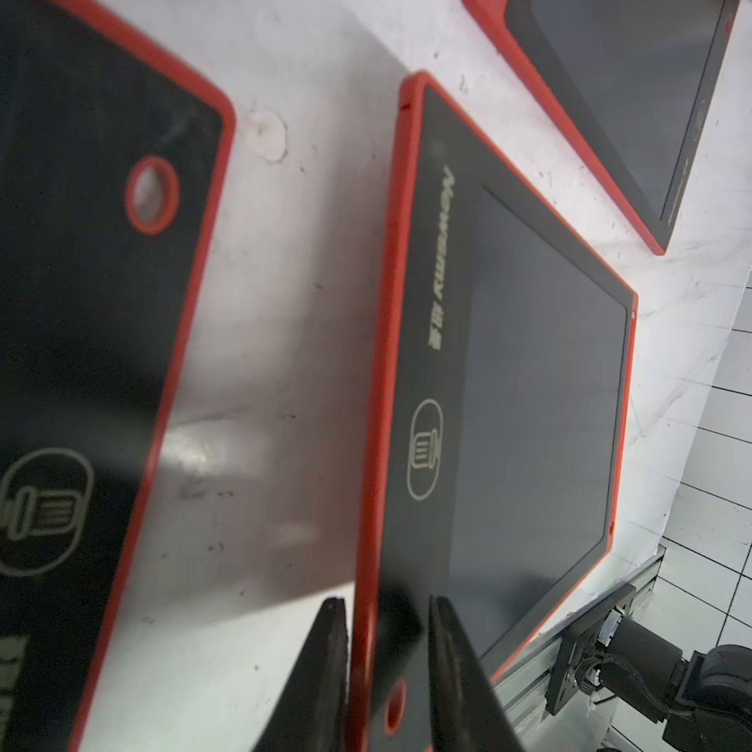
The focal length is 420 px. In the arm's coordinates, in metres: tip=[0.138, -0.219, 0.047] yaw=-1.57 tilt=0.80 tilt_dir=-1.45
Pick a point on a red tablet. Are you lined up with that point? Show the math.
Red tablet: pixel (539, 391)
Where the gripper would land if lowered vertically: (299, 544)
Gap right in the picture ~ 0.094 m
Gap up in the picture ~ 0.019 m
Picture right, in the arm's axes = (cos(yaw), sin(yaw)) = (cos(-1.57), sin(-1.57)) = (0.001, -1.000)
Picture up, in the arm's axes = (-sin(yaw), cos(yaw)) = (1.000, 0.001)
Move = gap right * picture right + gap up * picture up = 0.094 * (0.001, -1.000) + 0.019 * (1.000, 0.001) = (0.019, -0.094) m
New position = tip + move = (0.138, -0.219) + (0.019, -0.094) = (0.157, -0.313) m
Length of the move = sqrt(0.019**2 + (-0.094)**2) = 0.096 m
Lined up (within 0.02 m)? 0.096 >= 0.02, so no
